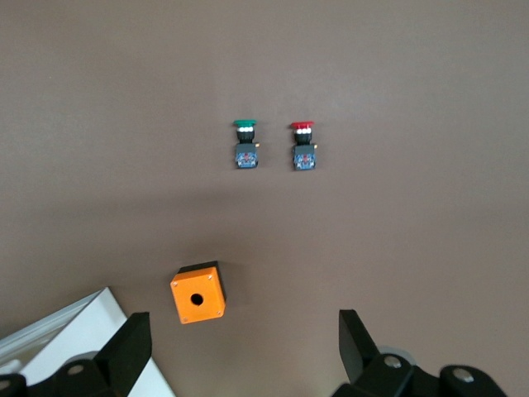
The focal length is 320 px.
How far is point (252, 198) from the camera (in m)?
0.568
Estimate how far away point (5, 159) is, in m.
0.554
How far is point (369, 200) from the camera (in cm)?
56.9
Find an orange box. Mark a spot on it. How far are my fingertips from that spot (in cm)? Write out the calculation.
Where the fingertips would meet: pixel (245, 316), depth ≈ 16.4 cm
Orange box: pixel (197, 289), depth ≈ 53.2 cm
Ahead = object depth - fingertip depth = 53.2 - 16.4 = 36.8 cm
Right of the fingertips ≈ -10.5 cm
Down from the fingertips ≈ 8.9 cm
Distance = sqrt(ahead^2 + right^2 + down^2) = sqrt(36.8^2 + (-10.5)^2 + 8.9^2) = 39.3 cm
